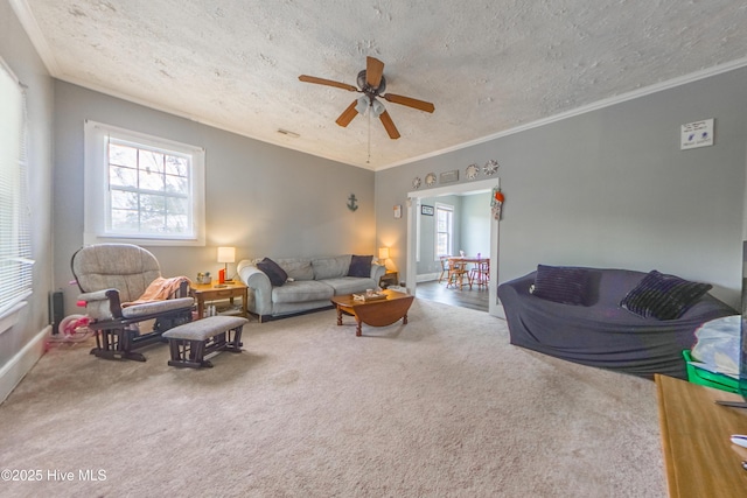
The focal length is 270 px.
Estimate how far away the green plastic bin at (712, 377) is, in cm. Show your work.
Opposite edges: (683, 358), (738, 392)
Actual span ~ 30.2 cm
Span in pixels = sqrt((738 - 683)**2 + (392 - 358)**2) = 65 px
Depth = focal length * actual span / span in pixels = 270 * 30.2 / 65 = 125.4 cm
